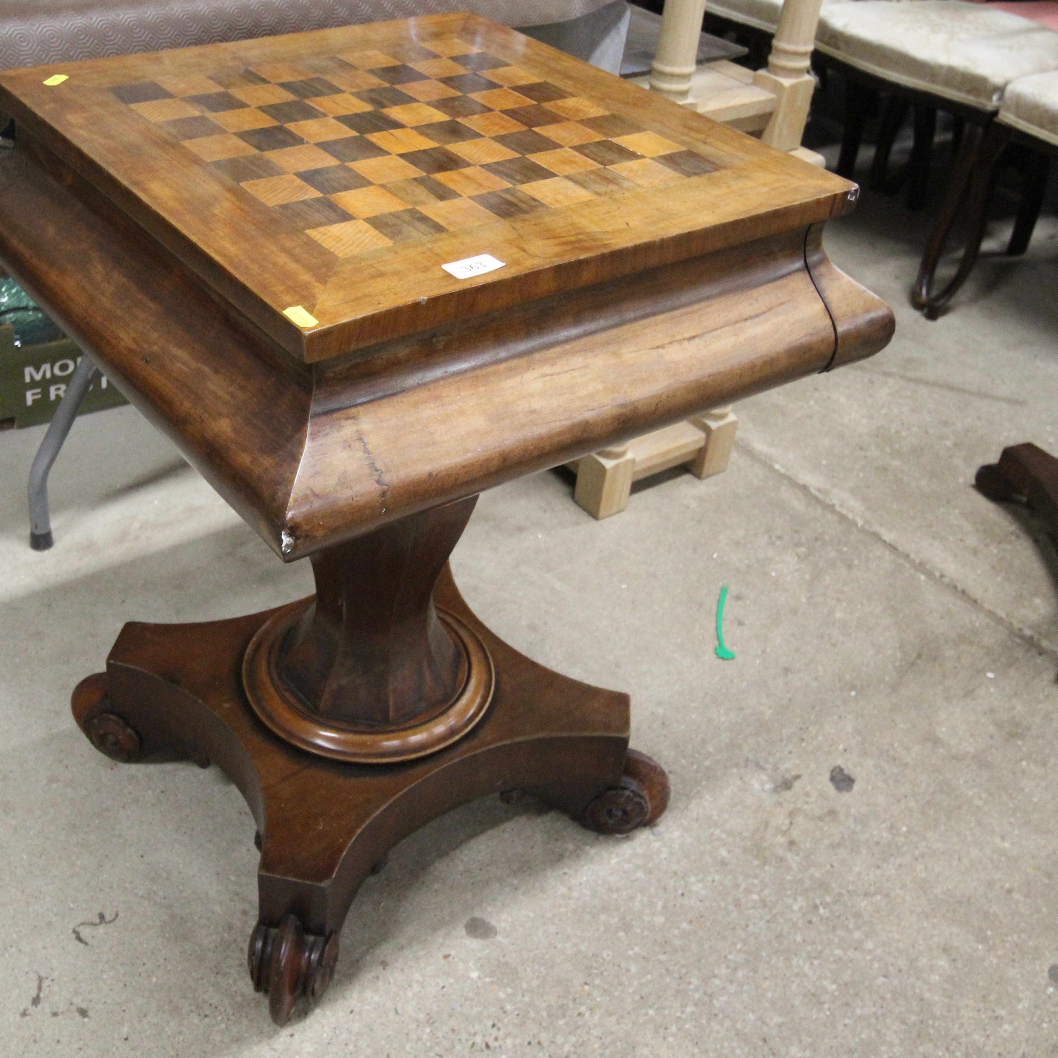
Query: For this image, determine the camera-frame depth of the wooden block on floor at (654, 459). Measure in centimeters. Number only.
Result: 205.3
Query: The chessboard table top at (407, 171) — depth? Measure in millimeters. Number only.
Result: 1267
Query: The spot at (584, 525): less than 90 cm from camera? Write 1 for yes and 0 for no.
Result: 0
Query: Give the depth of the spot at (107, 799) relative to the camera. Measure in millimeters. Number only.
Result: 1627
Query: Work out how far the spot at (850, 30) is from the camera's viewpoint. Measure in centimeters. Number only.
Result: 256.9
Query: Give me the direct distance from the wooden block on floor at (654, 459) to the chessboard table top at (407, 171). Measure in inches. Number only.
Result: 34.1
